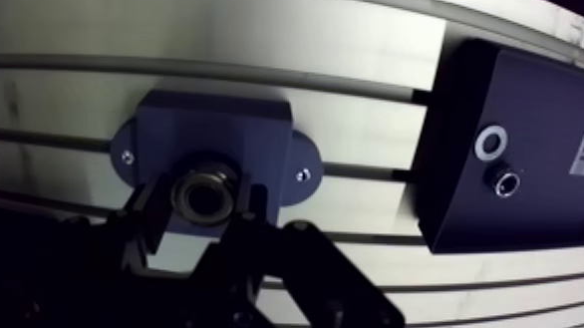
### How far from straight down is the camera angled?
About 30 degrees

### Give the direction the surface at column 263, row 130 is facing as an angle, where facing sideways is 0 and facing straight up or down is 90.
About 86 degrees

